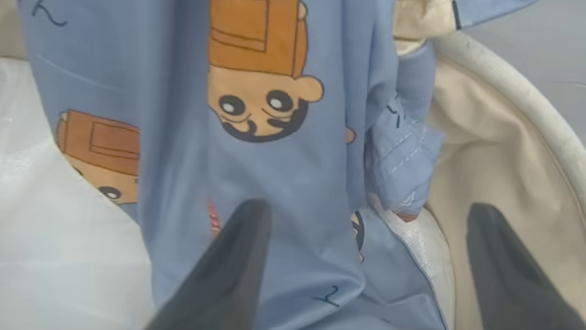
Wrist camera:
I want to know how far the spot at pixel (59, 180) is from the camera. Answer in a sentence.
From the viewpoint of this photo, the spot at pixel (59, 180) is 284 mm away.
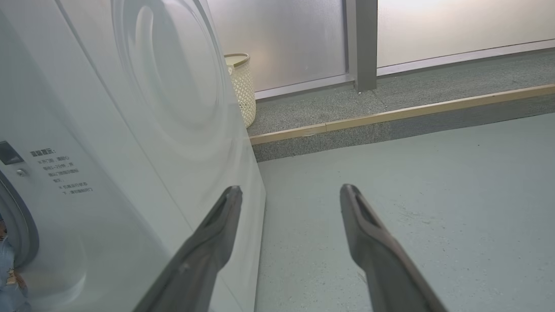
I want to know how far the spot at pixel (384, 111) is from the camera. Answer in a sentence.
From the viewpoint of this photo, the spot at pixel (384, 111) is 925 mm away.
